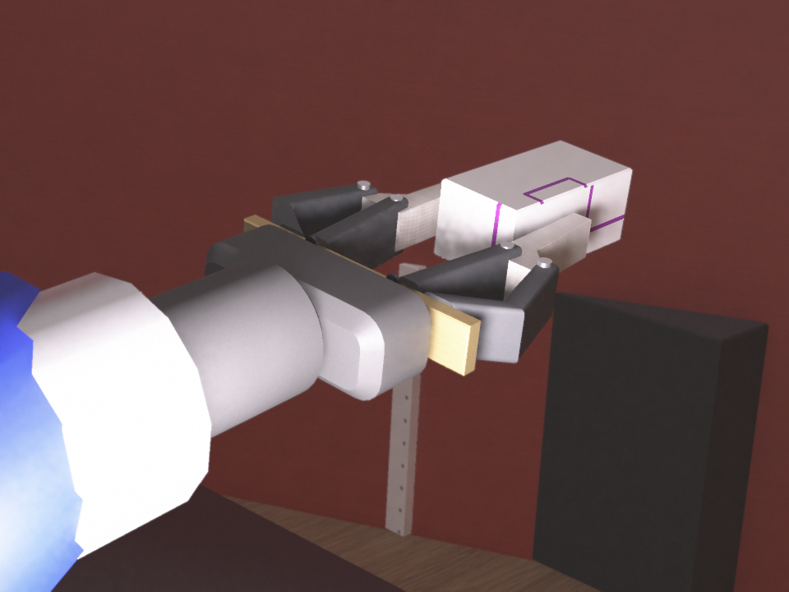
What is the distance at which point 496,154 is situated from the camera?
9.048 feet

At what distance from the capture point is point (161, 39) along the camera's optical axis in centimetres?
294.7

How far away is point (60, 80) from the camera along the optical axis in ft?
10.03

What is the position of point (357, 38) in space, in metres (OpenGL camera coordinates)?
(-0.072, 0.510, -2.796)

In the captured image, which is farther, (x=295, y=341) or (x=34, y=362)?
(x=295, y=341)

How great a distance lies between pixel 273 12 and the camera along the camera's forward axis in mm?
2844

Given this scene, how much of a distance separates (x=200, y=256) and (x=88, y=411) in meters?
2.74

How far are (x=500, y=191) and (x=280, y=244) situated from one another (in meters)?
0.09

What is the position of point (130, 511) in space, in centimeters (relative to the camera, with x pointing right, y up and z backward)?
(-6.5, -5.3, -34.7)

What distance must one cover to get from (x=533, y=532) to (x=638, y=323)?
0.55 meters

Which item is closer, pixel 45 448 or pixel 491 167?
pixel 45 448

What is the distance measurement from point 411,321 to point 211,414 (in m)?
0.07

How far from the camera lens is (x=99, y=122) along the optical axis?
3050 millimetres

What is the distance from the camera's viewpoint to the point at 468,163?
278.3 cm

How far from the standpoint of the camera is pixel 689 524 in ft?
8.72

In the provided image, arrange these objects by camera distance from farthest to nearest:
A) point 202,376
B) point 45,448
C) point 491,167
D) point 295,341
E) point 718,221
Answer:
point 718,221
point 491,167
point 295,341
point 202,376
point 45,448

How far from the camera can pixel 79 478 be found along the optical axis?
329 mm

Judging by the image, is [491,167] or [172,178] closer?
[491,167]

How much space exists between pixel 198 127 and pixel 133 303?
266.0 centimetres

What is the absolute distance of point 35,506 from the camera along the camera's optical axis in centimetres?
30.8

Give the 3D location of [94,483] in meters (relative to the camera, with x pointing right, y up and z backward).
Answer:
(-0.071, -0.044, -0.332)

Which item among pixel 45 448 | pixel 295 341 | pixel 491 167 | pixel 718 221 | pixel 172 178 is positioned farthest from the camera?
pixel 172 178
